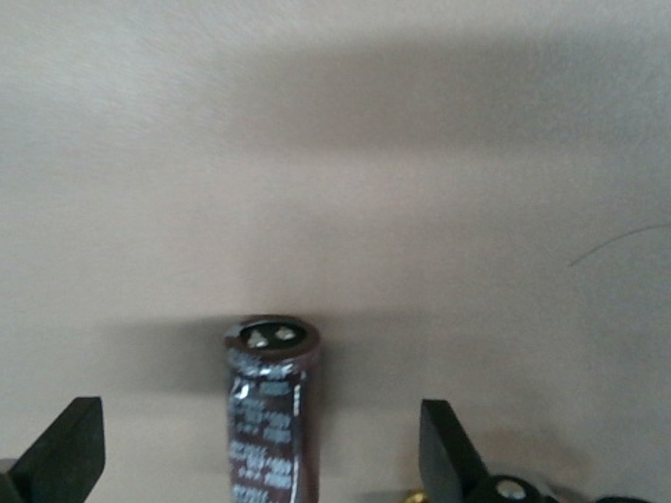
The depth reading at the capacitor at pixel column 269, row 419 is 15.8 centimeters.
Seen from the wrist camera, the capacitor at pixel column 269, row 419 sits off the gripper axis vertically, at 0.6 centimeters up.
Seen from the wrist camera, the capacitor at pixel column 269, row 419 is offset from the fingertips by 0.3 centimeters right.
